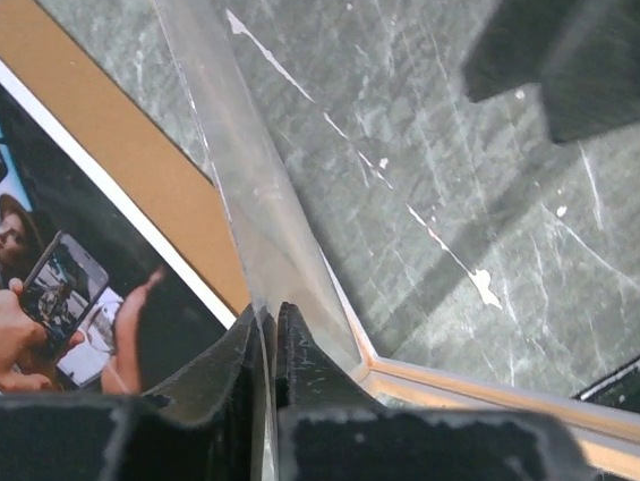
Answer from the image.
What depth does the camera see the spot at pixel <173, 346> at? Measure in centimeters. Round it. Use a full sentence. Measured from the camera, the spot at pixel <173, 346> is 47cm away.
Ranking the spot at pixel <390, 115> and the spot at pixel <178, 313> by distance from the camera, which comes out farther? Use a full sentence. Out of the spot at pixel <390, 115> and the spot at pixel <178, 313>, the one further from the camera is the spot at pixel <178, 313>.
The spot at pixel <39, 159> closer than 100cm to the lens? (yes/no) Yes
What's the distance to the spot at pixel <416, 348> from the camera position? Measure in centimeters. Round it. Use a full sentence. The spot at pixel <416, 348> lies at roughly 43cm from the camera.
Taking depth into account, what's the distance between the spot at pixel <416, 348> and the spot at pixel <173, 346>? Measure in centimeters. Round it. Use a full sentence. A string stretched from the spot at pixel <416, 348> to the spot at pixel <173, 346> would measure 23cm.
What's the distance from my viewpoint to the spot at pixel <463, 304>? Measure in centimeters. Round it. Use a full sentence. In camera coordinates, the spot at pixel <463, 304> has a depth of 42cm.
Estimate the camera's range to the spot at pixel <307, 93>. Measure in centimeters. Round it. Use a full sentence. The distance between the lens and the spot at pixel <307, 93> is 40cm.
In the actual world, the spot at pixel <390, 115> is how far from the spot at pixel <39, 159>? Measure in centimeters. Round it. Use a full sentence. The segment joining the spot at pixel <390, 115> and the spot at pixel <39, 159> has a length of 33cm.
